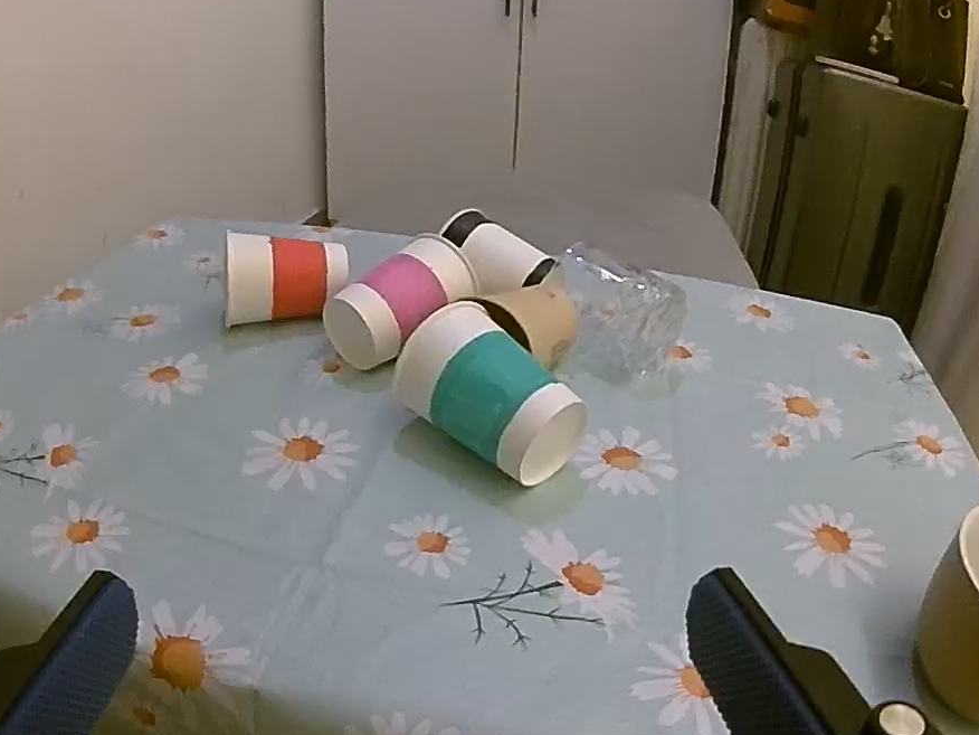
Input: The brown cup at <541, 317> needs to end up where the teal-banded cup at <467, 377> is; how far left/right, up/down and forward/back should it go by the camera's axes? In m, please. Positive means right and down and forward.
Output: (-0.054, 0.040, -0.072)
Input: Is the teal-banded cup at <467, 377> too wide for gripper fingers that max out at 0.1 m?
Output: no
